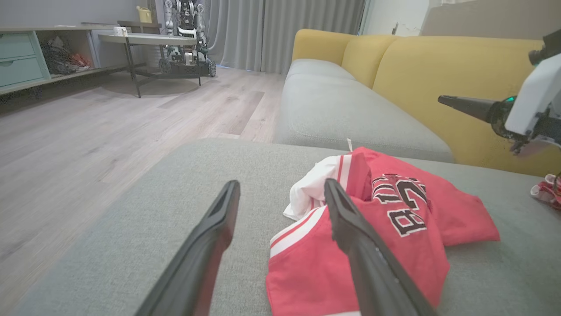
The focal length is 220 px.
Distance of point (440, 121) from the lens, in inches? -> 30.1 in from the camera.
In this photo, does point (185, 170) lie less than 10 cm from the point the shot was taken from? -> No.
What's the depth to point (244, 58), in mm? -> About 3389 mm.
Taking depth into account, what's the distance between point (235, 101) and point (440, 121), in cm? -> About 153.0 cm, straight-line.
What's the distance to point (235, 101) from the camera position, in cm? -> Around 189.9 cm.
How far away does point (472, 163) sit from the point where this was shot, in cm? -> Roughly 62.5 cm.
